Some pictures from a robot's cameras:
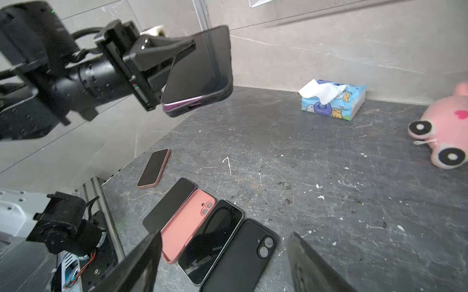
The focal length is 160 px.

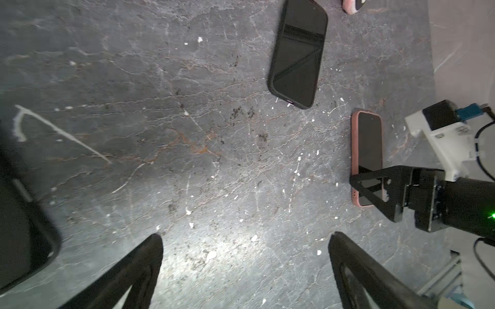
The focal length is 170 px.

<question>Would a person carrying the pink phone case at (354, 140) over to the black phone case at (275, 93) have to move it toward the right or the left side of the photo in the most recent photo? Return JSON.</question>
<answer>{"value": "left"}</answer>
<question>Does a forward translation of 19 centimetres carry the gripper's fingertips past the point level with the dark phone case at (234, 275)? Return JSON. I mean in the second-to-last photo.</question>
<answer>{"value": true}</answer>
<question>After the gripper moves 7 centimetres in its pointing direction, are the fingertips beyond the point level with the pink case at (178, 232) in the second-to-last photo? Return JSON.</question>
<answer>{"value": false}</answer>
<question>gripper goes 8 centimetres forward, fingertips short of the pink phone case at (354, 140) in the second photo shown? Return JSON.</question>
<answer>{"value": true}</answer>
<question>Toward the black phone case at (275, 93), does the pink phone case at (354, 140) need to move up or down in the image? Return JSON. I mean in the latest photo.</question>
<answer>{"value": "up"}</answer>
